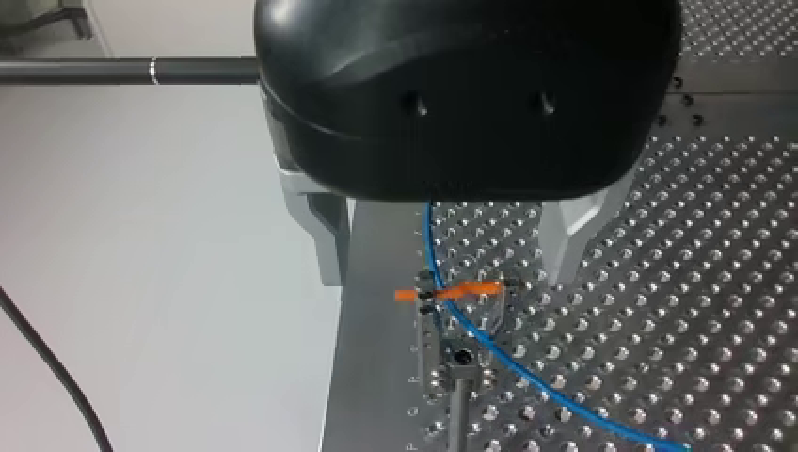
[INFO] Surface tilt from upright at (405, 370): 90°
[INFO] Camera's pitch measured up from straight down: 45°
